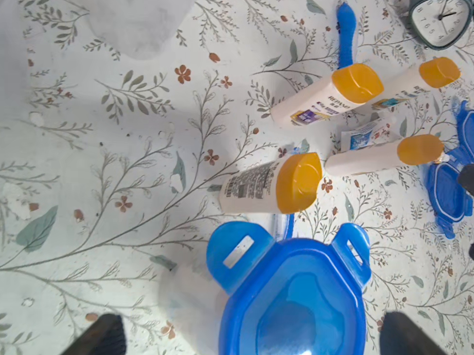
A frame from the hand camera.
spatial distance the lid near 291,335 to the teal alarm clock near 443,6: 49 centimeters
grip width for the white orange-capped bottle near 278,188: 4 centimeters
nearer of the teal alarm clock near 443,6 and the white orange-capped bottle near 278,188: the white orange-capped bottle
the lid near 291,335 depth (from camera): 15 centimeters
